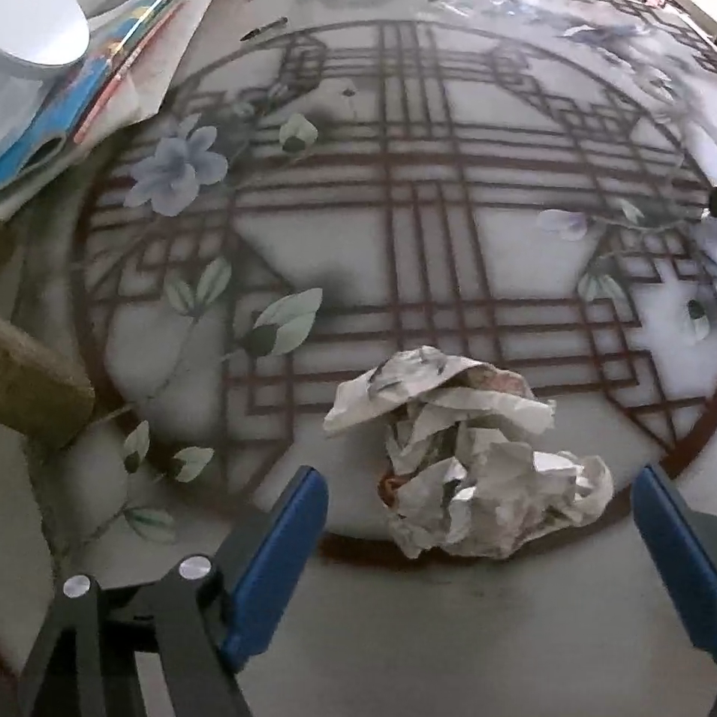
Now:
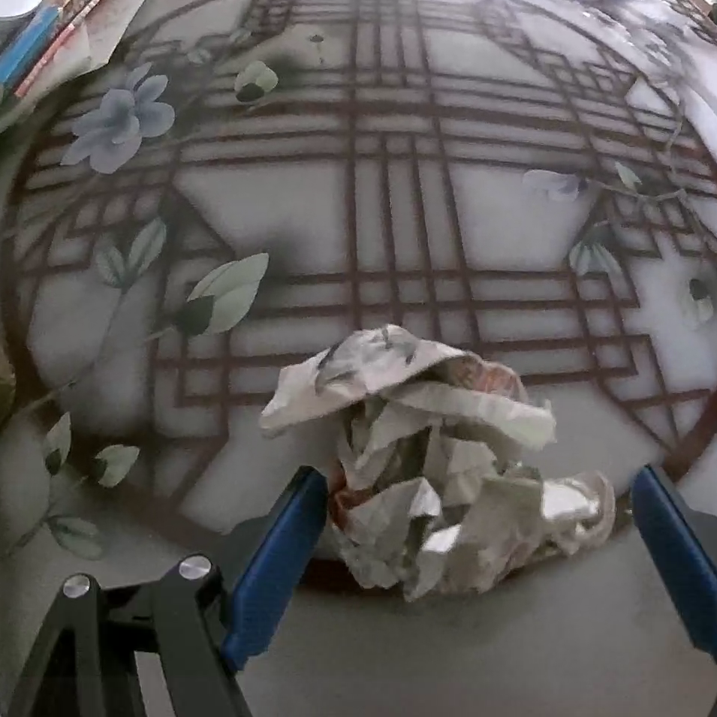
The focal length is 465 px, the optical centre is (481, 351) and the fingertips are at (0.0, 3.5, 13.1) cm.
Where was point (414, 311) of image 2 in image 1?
[446, 336]
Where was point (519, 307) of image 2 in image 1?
[535, 330]
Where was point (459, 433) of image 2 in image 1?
[479, 424]
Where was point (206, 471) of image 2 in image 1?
[273, 468]
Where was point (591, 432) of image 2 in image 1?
[598, 436]
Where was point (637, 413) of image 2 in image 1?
[639, 418]
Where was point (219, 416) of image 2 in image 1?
[285, 422]
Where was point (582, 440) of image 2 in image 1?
[589, 442]
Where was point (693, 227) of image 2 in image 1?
[691, 254]
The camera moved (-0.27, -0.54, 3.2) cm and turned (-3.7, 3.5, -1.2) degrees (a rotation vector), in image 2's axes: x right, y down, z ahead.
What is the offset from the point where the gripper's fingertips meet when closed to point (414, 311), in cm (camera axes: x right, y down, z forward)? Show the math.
Match in image 1: (446, 336)
Lens distortion: small
Without the rotation = (446, 336) rotated by (3.7, -3.5, 1.2) degrees = (418, 305)
Shift in y = 305 − 311 = -6 px, too small to triangulate
Depth by eye ≈ 16.4 cm
Right of the camera = (x − centre x) × depth ÷ focal length = (414 − 481) × 16.4 ÷ 465 = -2.4 cm
Down from the camera = (y − centre y) × depth ÷ focal length = (311 − 351) × 16.4 ÷ 465 = -1.4 cm
Offset = (right, down, depth) − fingertips = (-2.4, -1.4, 16.4) − (0.0, 3.5, 13.1) = (-2.4, -4.9, 3.3) cm
If I closed now, would that point be between the fingertips? no
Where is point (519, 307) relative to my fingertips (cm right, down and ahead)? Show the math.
Match in image 1: (535, 330)
Lens distortion: small
Without the rotation = (535, 330) rotated by (3.7, -3.5, 1.2) degrees = (507, 301)
Shift in x = 507 − 519 = -12 px
Pixels from centre = 507 − 481 = 26 px
Depth = (focal length × move right − pixels from centre × move ahead) ÷ shift = (465 × (-0.27) − 26 × 3.2) ÷ (-12) = (-125.55 − 83.2) ÷ (-12) = -208.75 ÷ (-12) = 17.4 cm
Right of the camera = (x − centre x) × depth ÷ focal length = (519 − 481) × 17.4 ÷ 465 = 1.4 cm
Down from the camera = (y − centre y) × depth ÷ focal length = (307 − 351) × 17.4 ÷ 465 = -1.6 cm
Offset = (right, down, depth) − fingertips = (1.4, -1.6, 17.4) − (0.0, 3.5, 13.1) = (1.4, -5.1, 4.3) cm
If I closed now, would that point be between the fingertips? no
